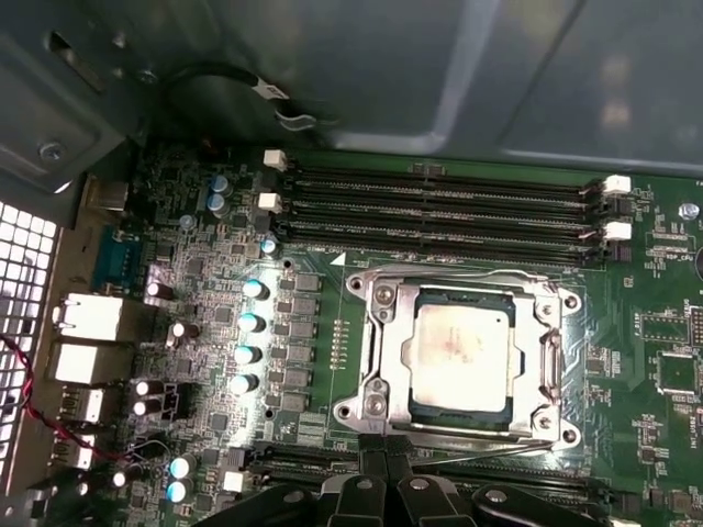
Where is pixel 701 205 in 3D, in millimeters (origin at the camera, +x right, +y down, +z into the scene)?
(159, -29, 195)

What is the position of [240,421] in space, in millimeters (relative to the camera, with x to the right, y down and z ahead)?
(-48, 66, 187)

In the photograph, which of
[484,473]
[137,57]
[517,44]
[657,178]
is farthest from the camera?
[657,178]

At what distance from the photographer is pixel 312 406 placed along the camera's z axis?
0.187 metres

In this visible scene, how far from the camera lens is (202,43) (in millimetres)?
145

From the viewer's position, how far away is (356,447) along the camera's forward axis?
18.1 cm

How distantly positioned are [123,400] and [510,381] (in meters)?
0.167

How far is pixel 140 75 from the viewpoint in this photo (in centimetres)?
15.9

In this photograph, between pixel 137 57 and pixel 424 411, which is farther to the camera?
pixel 424 411

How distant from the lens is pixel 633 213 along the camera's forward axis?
0.196 metres

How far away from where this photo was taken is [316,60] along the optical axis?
15.2cm

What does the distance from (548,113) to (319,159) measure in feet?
0.329

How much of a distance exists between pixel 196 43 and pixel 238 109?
0.038m

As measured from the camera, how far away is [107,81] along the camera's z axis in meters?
0.145

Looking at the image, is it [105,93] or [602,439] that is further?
[602,439]

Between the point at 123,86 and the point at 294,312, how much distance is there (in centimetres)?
10.7

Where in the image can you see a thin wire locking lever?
[461,273]

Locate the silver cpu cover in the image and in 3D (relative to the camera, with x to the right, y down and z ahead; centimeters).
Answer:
(551, 354), at (8.4, 3.5, 18.0)

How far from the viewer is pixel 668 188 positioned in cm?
19.7
